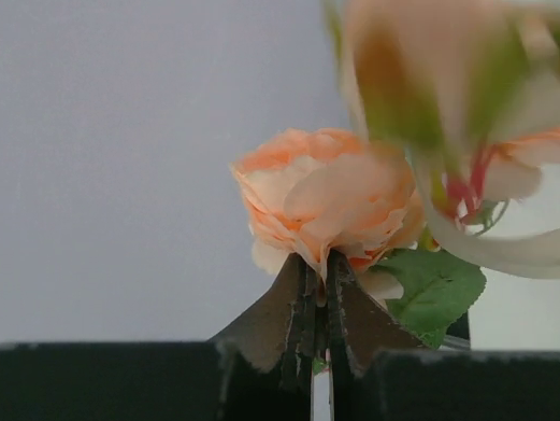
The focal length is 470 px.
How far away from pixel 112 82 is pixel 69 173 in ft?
0.190

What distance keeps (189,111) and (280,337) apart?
25.5 centimetres

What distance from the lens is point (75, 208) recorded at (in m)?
0.271

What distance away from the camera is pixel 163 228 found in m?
0.308

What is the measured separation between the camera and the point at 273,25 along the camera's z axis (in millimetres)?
355

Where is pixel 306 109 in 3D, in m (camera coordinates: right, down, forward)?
(0.023, -0.081, 0.384)

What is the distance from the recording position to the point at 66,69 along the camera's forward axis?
0.262 meters

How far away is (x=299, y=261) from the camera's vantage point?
0.418 ft

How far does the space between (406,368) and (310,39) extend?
1.245ft

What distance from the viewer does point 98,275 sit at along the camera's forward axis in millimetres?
282

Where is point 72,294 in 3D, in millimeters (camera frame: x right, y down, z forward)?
(-115, 48, 273)

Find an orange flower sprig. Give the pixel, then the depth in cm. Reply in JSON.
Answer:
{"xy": [328, 191], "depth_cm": 11.8}

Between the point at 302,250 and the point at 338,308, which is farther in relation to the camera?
the point at 302,250

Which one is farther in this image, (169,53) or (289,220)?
(169,53)

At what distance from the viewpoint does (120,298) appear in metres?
0.292

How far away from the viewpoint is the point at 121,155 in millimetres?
286

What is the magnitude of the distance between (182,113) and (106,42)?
0.060 metres

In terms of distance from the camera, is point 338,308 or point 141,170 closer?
point 338,308
